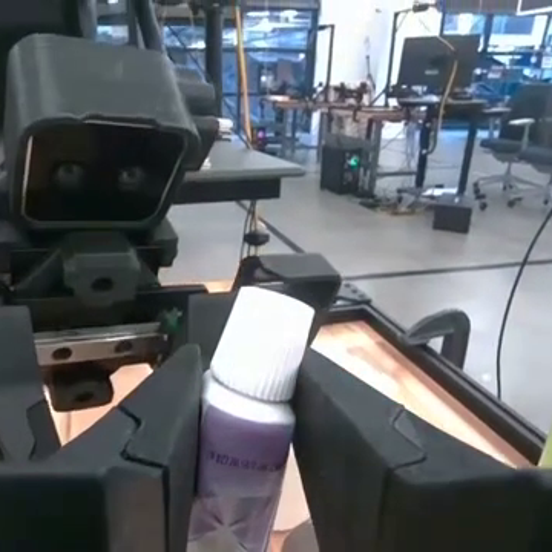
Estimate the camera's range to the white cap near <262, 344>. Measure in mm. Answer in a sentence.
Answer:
The white cap near <262, 344> lies at roughly 92 mm from the camera.
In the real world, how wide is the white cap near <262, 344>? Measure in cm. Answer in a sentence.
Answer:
The white cap near <262, 344> is roughly 1.6 cm across.
